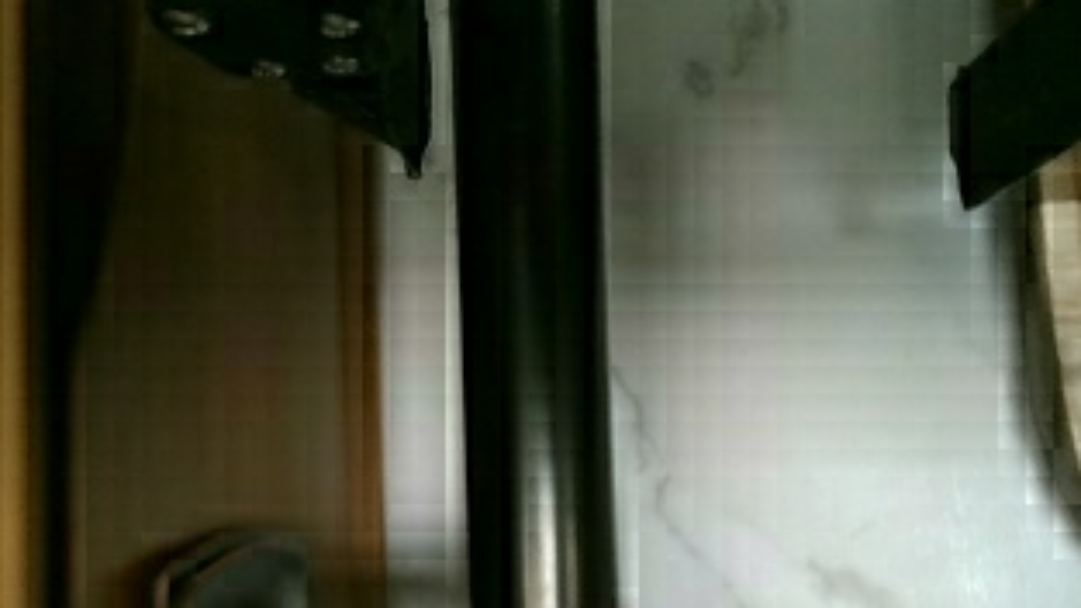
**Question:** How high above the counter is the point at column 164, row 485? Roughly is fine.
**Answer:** 0.10 m.

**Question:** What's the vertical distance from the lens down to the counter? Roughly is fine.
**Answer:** 0.23 m.

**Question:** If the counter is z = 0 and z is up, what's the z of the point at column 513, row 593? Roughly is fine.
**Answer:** 0.08 m.

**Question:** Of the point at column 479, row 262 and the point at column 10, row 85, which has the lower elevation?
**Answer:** The point at column 479, row 262.

